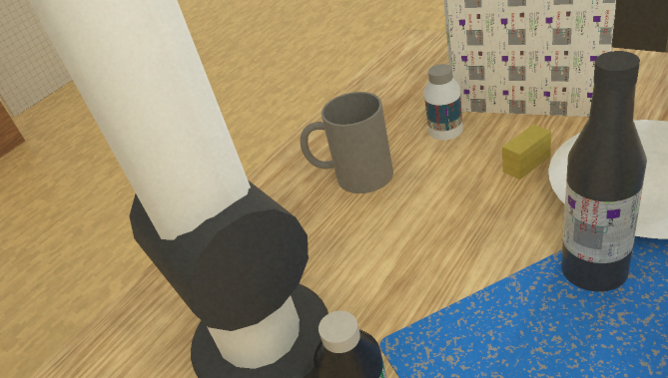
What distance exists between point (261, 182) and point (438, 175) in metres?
0.242

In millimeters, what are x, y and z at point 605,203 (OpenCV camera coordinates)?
(227, 13, 519)

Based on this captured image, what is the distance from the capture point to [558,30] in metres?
0.741

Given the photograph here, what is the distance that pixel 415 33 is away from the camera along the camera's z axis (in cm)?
108.3

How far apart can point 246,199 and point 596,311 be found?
1.139ft

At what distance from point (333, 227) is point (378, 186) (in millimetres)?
85

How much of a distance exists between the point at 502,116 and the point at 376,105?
200 millimetres

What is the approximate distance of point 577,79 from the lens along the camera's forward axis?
773 mm

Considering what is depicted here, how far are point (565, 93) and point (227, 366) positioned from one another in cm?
54.4

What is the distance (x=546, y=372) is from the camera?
21.00 inches

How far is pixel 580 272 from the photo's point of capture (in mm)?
582

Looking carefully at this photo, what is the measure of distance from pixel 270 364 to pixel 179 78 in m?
0.294

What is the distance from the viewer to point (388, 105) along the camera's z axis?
3.015 feet

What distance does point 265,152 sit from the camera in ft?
8.401

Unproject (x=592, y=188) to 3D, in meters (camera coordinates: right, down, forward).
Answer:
(0.215, -0.001, 0.514)

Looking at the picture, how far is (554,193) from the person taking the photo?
70.5 cm

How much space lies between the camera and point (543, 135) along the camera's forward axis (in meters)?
0.730

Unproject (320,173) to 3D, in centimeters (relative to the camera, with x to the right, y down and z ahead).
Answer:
(-2.0, -2.2, 82.2)
